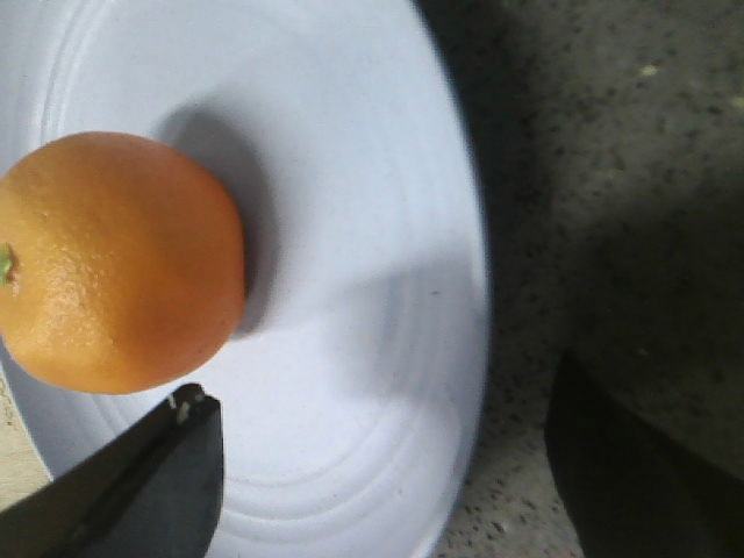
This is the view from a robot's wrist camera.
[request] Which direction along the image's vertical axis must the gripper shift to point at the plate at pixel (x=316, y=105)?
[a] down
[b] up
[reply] b
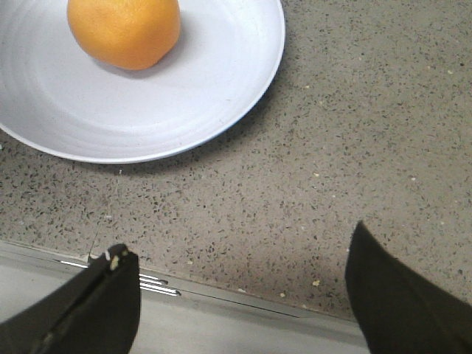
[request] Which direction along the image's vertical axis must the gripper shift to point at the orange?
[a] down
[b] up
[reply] b
